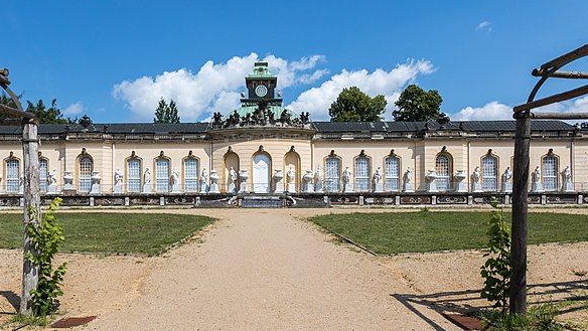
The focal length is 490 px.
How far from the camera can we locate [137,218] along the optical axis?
20667mm

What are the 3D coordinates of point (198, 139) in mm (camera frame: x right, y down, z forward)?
(-7970, -2180, 40606)

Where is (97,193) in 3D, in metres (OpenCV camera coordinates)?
(-13.58, 1.94, 32.88)

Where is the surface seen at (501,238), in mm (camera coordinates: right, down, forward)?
(2832, 1011, 6879)

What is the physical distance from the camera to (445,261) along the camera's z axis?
34.9 feet

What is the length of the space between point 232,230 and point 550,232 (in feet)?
32.0

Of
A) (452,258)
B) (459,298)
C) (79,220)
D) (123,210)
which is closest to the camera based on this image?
(459,298)

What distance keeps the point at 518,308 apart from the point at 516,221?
1140mm

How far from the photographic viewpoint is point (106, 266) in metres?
10.0

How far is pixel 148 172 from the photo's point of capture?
39.6m

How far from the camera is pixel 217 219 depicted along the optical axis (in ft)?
70.0

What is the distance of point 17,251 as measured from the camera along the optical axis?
11.5m

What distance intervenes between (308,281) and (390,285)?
4.73 feet

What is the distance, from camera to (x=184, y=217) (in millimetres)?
21689

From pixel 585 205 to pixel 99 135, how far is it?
3540cm

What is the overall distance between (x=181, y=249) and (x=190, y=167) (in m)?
29.2

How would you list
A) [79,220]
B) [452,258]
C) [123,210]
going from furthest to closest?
[123,210], [79,220], [452,258]

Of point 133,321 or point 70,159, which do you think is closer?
point 133,321

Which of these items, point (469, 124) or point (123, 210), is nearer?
point (123, 210)

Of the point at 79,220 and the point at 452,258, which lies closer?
the point at 452,258

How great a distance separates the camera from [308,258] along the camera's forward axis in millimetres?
11268

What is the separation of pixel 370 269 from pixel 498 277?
2.41 m

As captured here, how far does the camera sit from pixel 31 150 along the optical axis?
22.4ft
